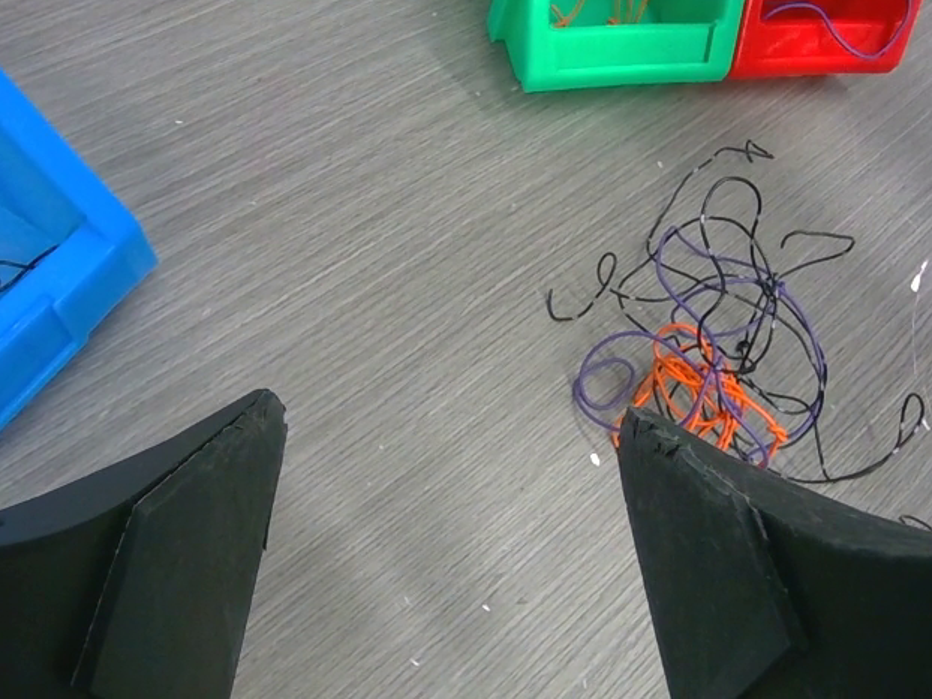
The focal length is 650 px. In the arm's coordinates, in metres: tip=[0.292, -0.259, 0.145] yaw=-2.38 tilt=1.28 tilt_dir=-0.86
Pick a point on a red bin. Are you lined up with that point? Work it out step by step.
Red bin: at (823, 26)
Going straight down, the gripper lands at: (398, 508)
Error right in the picture ≈ 0.217 m
Error up in the picture ≈ 0.257 m
Picture right, in the arm's axes = (cos(yaw), sin(yaw)) = (cos(-2.38), sin(-2.38)) = (-0.724, -0.690)
Picture up, in the arm's axes = (-sin(yaw), cos(yaw)) = (0.690, -0.724)
Move = error right × picture right + error up × picture up = 0.217 × (-0.724, -0.690) + 0.257 × (0.690, -0.724) = (0.020, -0.336) m
Target = tip + move = (0.292, -0.259) + (0.020, -0.336) = (0.312, -0.595) m
Length of the move = √(0.020² + (-0.336)²) = 0.337 m
Lined up (within 0.02 m)? 0.337 ≥ 0.02, so no
